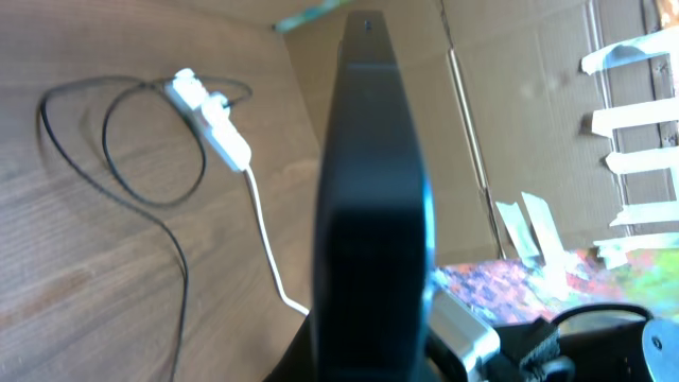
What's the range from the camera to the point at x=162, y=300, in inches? approximately 19.6 inches
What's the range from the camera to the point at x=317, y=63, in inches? approximately 39.6 inches
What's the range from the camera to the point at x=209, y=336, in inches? approximately 21.9 inches
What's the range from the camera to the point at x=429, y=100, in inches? approximately 37.2 inches
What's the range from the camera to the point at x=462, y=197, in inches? approximately 38.8 inches
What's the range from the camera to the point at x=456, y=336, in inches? approximately 6.6 inches
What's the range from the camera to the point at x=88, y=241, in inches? approximately 16.8 inches
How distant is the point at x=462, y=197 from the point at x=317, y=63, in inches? approximately 22.5 inches
